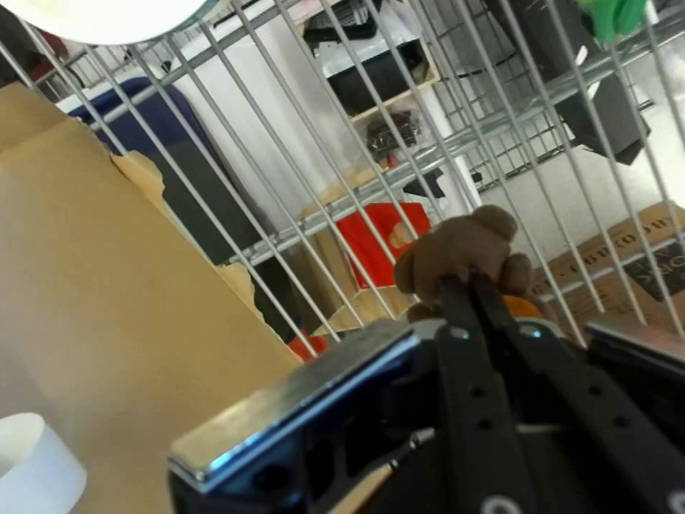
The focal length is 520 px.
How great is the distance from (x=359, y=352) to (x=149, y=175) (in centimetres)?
24.0

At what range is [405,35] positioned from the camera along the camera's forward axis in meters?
0.58

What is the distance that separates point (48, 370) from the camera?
0.24m

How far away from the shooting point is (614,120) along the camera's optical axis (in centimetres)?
72.9

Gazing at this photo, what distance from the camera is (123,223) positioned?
0.953 ft

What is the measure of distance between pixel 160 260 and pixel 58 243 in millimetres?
50

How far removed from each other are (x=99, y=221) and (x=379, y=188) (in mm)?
157

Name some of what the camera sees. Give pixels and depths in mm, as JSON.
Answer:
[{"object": "toy", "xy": [459, 247], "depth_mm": 175}]

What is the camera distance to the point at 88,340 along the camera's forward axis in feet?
0.83

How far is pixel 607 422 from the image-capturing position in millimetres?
83

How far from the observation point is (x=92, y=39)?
9.30 inches

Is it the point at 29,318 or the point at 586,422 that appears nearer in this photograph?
the point at 586,422

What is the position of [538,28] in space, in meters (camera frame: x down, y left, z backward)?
(-0.309, -0.264, -0.690)

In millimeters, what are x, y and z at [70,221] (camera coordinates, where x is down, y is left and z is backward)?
(-18, 135, -270)

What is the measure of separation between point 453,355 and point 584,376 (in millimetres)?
25

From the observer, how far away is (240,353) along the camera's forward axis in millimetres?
304

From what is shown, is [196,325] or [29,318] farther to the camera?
[196,325]

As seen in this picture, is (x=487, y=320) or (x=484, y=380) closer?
(x=484, y=380)
